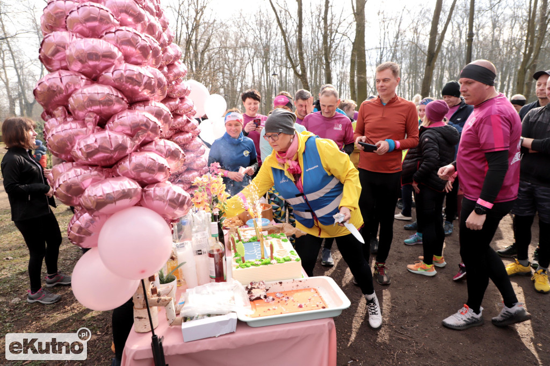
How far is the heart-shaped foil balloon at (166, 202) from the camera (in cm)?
138.5
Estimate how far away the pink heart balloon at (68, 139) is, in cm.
128.9
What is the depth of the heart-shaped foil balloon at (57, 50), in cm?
127.3
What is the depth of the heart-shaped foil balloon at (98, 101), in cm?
128.0
